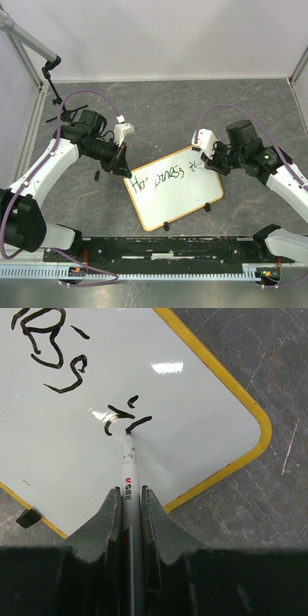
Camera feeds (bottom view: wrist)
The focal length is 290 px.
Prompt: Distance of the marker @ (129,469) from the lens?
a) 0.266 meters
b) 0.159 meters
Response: b

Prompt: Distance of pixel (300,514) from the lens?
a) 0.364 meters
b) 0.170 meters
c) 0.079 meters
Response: a

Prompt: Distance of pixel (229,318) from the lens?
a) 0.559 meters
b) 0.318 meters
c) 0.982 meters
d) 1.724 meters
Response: b

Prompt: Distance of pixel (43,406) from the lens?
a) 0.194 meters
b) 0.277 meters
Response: a

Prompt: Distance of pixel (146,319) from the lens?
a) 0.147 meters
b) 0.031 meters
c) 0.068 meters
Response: a

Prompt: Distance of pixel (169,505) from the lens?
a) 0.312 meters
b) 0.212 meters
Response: b

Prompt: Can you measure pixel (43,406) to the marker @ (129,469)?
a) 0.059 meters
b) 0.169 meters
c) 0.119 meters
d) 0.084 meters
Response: d

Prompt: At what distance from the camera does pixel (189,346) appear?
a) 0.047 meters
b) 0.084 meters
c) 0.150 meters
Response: c

